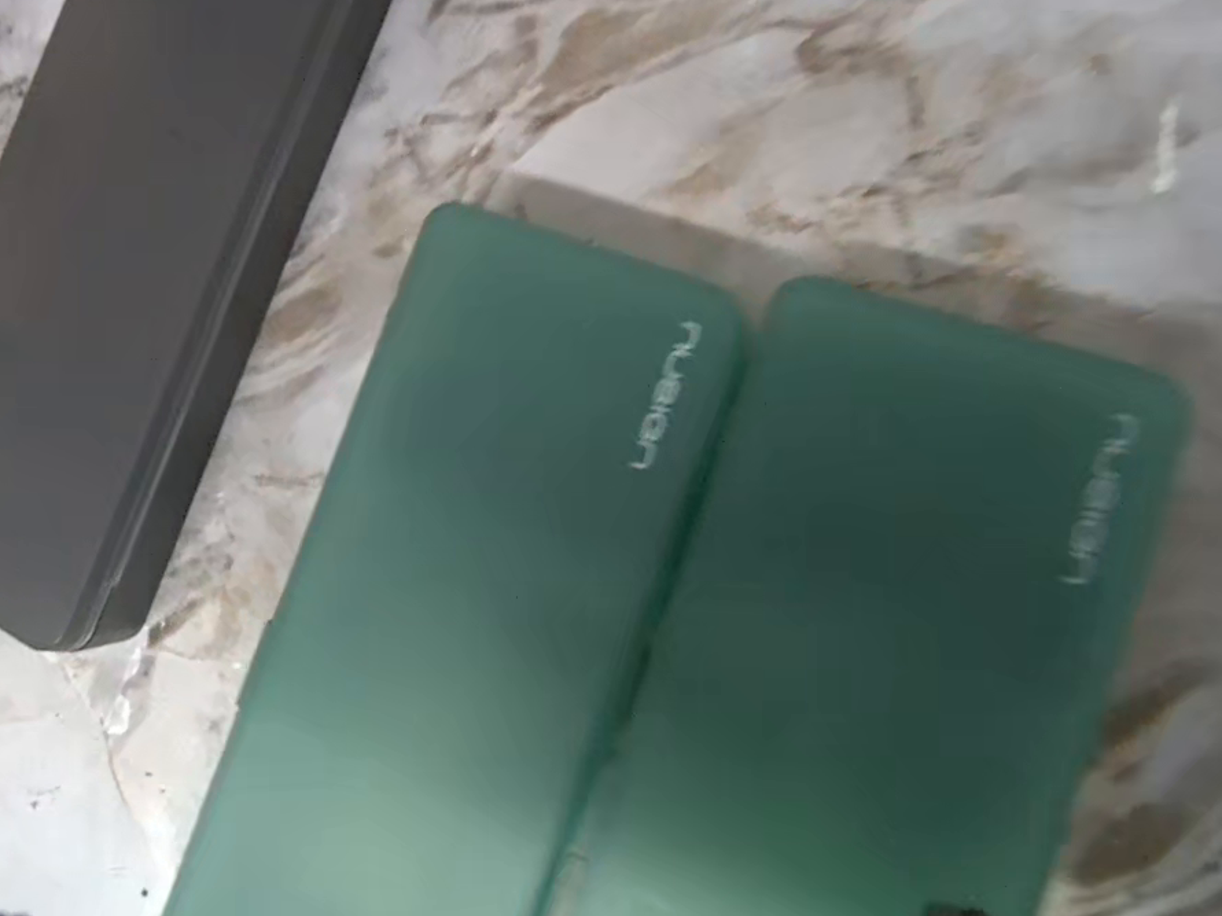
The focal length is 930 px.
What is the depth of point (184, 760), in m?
0.22
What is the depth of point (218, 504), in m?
0.23
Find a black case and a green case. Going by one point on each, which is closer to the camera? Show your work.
Black case: at (47, 447), depth ~ 20.9 cm
Green case: at (440, 687), depth ~ 17.4 cm
Compare the depths: 17.4 < 20.9
Closer: green case
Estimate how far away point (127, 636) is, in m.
0.22
